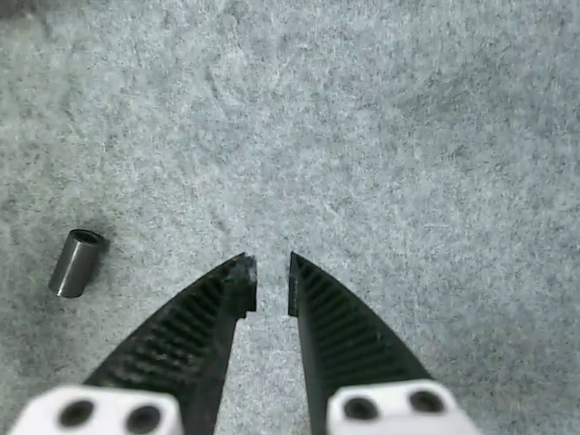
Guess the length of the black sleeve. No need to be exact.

4 cm

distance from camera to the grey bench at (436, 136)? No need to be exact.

21 cm

